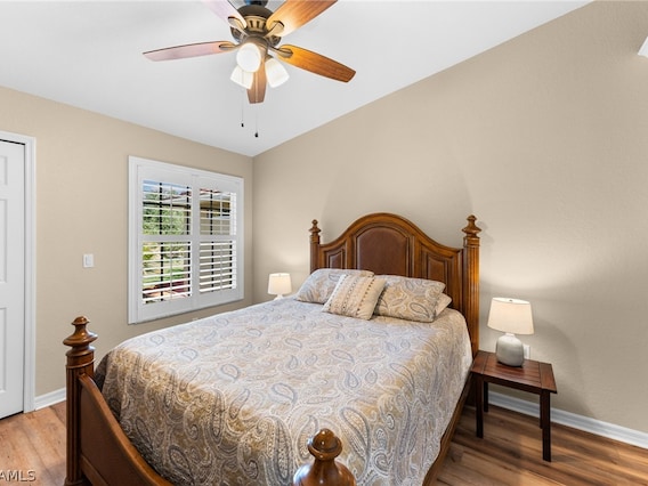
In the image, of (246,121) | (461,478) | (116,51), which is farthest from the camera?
(246,121)

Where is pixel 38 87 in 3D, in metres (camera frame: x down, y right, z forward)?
(-1.17, -2.14, 2.35)

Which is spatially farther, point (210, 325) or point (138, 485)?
point (210, 325)

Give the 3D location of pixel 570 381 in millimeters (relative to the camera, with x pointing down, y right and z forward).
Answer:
(1019, 1813, 2364)

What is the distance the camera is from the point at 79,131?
265cm

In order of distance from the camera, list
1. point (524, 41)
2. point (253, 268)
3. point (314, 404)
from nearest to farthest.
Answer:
1. point (314, 404)
2. point (524, 41)
3. point (253, 268)

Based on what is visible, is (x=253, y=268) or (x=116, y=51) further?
(x=253, y=268)

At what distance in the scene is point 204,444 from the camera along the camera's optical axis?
1.14 m

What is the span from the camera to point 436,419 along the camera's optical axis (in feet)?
5.36

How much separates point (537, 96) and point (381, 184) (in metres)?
1.41

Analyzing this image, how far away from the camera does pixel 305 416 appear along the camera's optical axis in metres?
1.06

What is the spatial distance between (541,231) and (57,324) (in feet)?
12.9

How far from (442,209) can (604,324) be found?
1.41 metres

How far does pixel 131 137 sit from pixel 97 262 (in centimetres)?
121

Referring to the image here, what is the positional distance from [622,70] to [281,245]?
3362 mm

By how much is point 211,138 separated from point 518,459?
3829mm

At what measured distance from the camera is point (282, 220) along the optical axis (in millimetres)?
3979

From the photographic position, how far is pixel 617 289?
2219 mm

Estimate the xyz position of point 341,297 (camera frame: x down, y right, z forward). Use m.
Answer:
(0.43, 0.14, 2.54)

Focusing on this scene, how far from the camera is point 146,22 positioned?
1.95 meters

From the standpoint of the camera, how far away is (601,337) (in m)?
2.27

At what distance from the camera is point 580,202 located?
2.33 m

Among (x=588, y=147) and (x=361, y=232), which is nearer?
(x=588, y=147)
